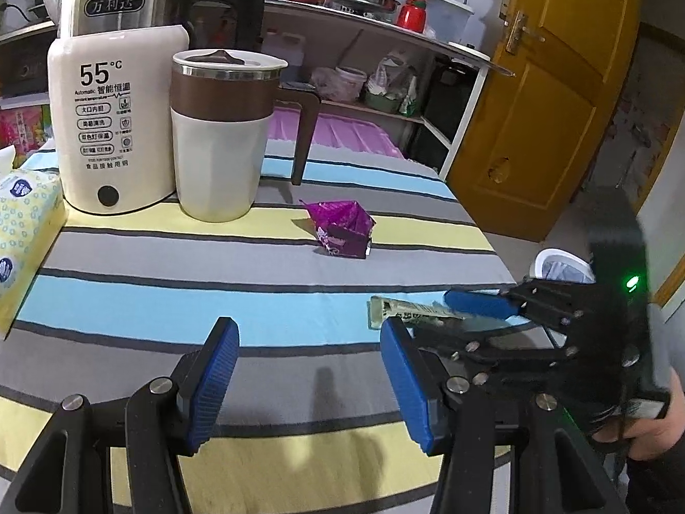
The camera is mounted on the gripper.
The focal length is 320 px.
I'm about to grab the crumpled purple foil wrapper located at 341,227. How wide is it? No need to be exact. Answer: 49 mm.
What depth would a depth sensor at the camera report for the crumpled purple foil wrapper located at 341,227? No need to be exact. Answer: 241 mm.
